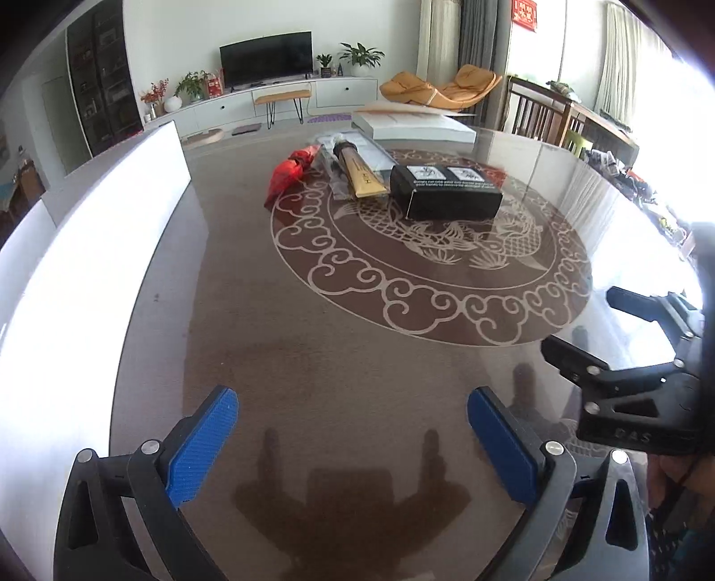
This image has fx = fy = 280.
Q: Next: point (544, 431) or point (293, 104), which is closer to the camera? Use a full sentence.
A: Of the two, point (544, 431) and point (293, 104), the one nearest the camera is point (544, 431).
Q: Has point (281, 212) got more than 4.4 in of space between it and the camera?
A: Yep.
Q: Judging from the image, how far is point (181, 472) from point (385, 348) (inches)? Use a full sentence.
A: In the real scene, point (181, 472) and point (385, 348) are separated by 5.1 in, point to point.
Q: distance point (293, 104) and point (468, 484)
Use inches. Tell me briefly.
A: The estimated distance from point (468, 484) to point (293, 104) is 112.4 in.
Q: Which is the more distant of point (295, 523) and point (181, 472)? Use a full sentence.
A: In terms of distance to the camera, between point (295, 523) and point (181, 472) the larger belongs to point (295, 523).
Q: Measured from the camera, is point (385, 348) farther than point (468, 484)?
A: Yep.
Q: How long would a straight line from point (281, 212) to point (295, 523) be (inches)? Tell me briefly.
A: From point (281, 212) to point (295, 523) it is 10.0 in.
